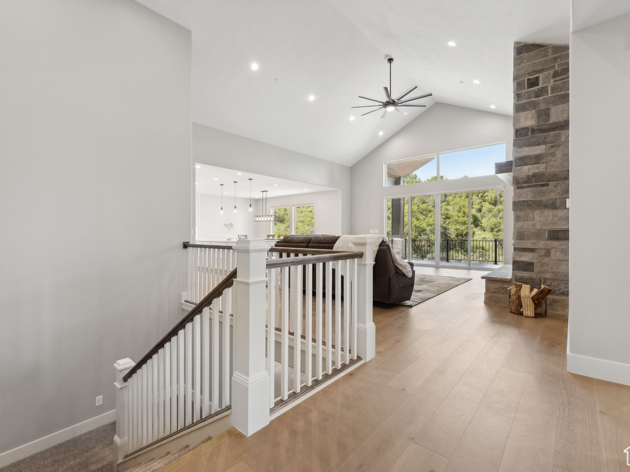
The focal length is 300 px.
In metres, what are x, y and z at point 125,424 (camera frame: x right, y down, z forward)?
(-1.65, 1.64, 2.56)

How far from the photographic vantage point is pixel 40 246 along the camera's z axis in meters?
2.75

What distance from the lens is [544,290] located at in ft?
12.1

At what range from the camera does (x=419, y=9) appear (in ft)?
14.2

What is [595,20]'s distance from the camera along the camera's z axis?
2126 millimetres

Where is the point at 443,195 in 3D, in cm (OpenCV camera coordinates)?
(371, -119, 906)

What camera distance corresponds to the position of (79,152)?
3.03m

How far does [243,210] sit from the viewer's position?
42.4 feet

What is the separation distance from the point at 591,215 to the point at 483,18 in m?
3.22

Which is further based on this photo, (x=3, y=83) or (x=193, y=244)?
(x=193, y=244)

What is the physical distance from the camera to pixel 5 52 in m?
2.57

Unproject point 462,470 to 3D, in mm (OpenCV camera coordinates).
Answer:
(623, 1002, 1332)

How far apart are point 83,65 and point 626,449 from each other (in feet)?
16.4

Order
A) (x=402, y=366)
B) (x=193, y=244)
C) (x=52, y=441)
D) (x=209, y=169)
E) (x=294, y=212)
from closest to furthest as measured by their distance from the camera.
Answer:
1. (x=402, y=366)
2. (x=52, y=441)
3. (x=193, y=244)
4. (x=209, y=169)
5. (x=294, y=212)

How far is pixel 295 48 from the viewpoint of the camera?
528 cm

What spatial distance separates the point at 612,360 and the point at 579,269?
0.62 metres

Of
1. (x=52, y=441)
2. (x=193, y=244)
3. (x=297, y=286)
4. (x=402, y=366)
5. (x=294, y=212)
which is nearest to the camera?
(x=297, y=286)

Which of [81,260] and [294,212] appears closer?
[81,260]

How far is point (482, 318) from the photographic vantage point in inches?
145

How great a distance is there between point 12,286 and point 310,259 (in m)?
2.76

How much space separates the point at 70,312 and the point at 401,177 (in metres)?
9.10

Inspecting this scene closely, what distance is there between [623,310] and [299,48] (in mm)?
5464

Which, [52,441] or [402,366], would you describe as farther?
[52,441]
